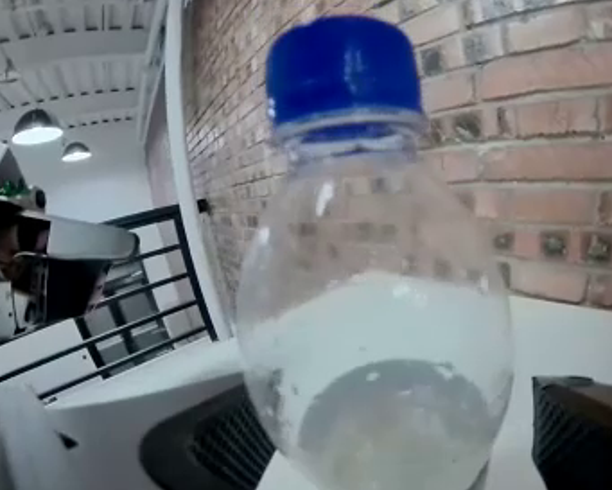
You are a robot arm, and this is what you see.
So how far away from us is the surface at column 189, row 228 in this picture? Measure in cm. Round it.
The surface at column 189, row 228 sits 154 cm from the camera.
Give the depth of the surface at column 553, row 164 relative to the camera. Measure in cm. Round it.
Measured from the camera, the surface at column 553, row 164 is 24 cm away.
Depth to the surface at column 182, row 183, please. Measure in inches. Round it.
The distance between the lens and the surface at column 182, row 183 is 59 in.
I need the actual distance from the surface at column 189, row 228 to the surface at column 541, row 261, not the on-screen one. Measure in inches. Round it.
The 3D distance between the surface at column 189, row 228 and the surface at column 541, row 261 comes to 63 in.
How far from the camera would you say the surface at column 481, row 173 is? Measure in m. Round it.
The surface at column 481, row 173 has a depth from the camera of 0.33 m.
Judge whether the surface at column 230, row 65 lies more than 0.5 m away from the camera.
Yes
